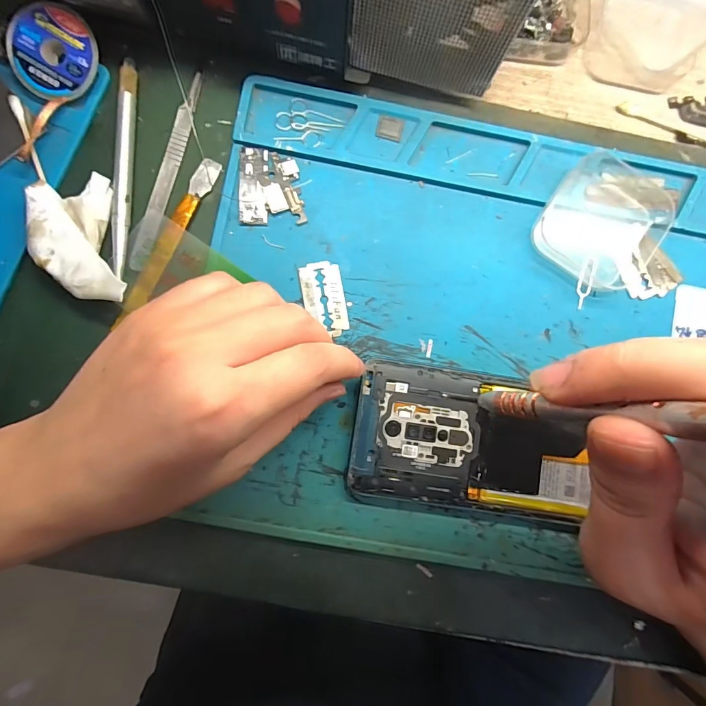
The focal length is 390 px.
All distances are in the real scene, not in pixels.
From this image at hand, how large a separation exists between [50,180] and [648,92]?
0.35 meters

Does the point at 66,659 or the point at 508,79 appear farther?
the point at 66,659

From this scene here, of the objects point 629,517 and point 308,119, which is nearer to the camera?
point 629,517

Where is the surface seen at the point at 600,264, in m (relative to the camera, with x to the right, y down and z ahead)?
(0.144, -0.051, 0.228)

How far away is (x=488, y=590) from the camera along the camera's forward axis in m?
0.21

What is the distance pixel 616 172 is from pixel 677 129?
55 mm

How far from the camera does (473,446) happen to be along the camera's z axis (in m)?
0.21

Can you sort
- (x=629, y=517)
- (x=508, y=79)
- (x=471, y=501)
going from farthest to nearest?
(x=508, y=79) → (x=471, y=501) → (x=629, y=517)

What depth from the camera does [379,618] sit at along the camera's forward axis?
207mm

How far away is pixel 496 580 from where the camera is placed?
0.693 feet

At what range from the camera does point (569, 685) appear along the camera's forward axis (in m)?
0.47

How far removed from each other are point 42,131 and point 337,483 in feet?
0.80

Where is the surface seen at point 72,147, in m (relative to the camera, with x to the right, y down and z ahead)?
(-0.154, -0.112, 0.215)

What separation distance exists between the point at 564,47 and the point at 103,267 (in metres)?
0.30

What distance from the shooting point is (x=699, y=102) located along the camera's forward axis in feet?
0.81

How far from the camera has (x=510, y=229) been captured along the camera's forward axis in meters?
0.23

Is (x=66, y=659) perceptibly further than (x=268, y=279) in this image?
Yes

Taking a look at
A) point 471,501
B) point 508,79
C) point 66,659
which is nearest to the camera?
point 471,501

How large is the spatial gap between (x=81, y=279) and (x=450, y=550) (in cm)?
23.8

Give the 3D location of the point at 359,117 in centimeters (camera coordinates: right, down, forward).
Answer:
(0.4, -13.5, 22.4)

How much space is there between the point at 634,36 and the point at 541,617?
0.35 meters

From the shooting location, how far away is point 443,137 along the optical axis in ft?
0.76

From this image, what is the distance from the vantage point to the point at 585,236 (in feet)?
0.75
